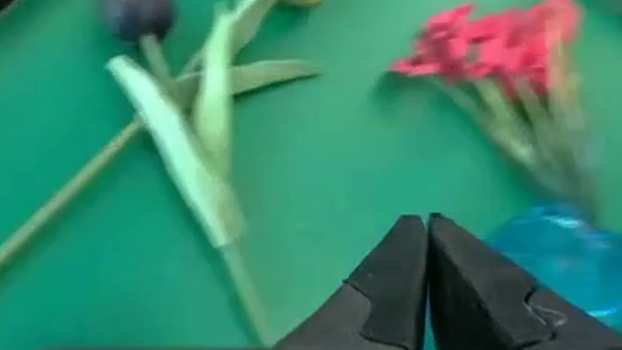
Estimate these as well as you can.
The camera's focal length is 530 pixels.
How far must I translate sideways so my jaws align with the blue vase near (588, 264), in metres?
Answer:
0.065 m to the right
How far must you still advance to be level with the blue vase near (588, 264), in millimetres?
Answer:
Around 69 mm
